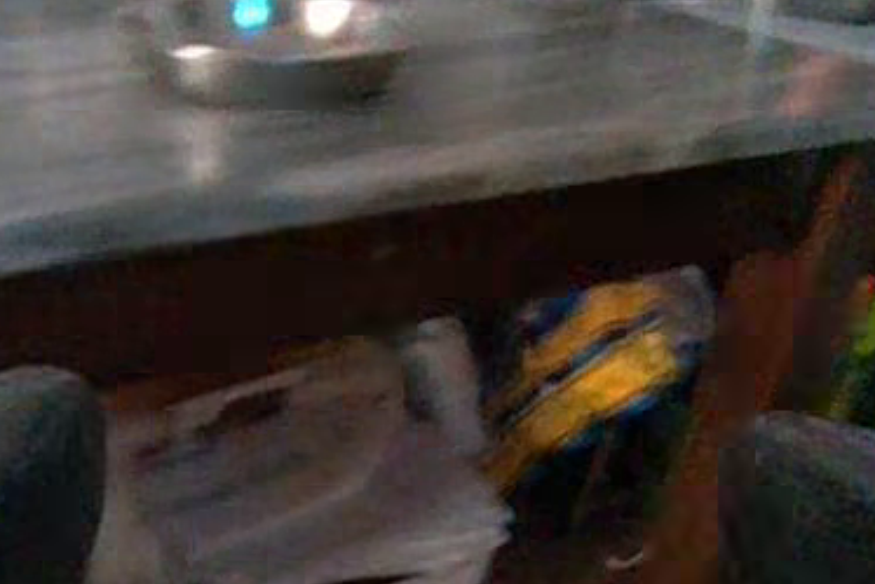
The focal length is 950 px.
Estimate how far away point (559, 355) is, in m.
1.036
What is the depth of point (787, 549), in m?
0.090
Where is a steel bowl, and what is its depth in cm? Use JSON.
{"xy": [303, 62], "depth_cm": 44.5}
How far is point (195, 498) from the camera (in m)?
0.911
